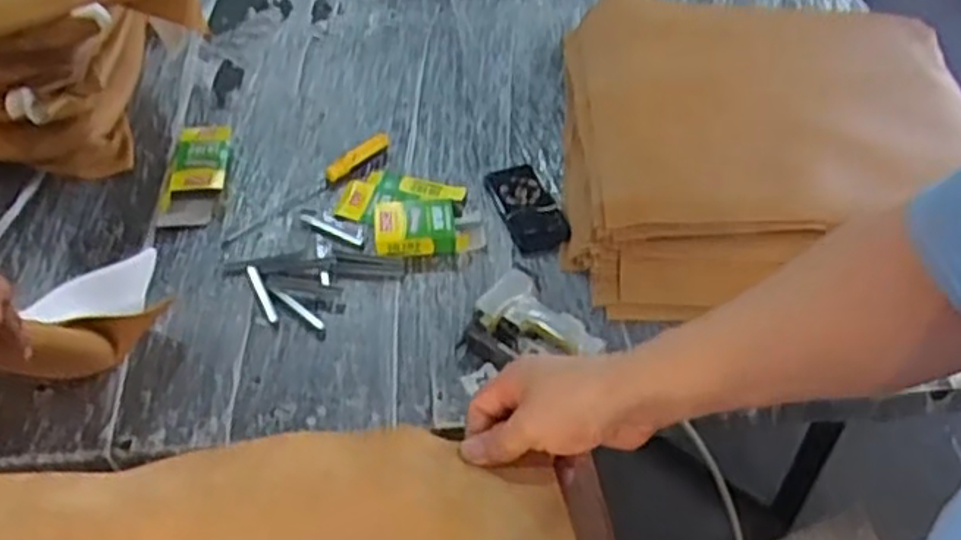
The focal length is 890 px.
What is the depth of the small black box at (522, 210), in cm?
129.4
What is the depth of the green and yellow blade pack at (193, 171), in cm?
129.3
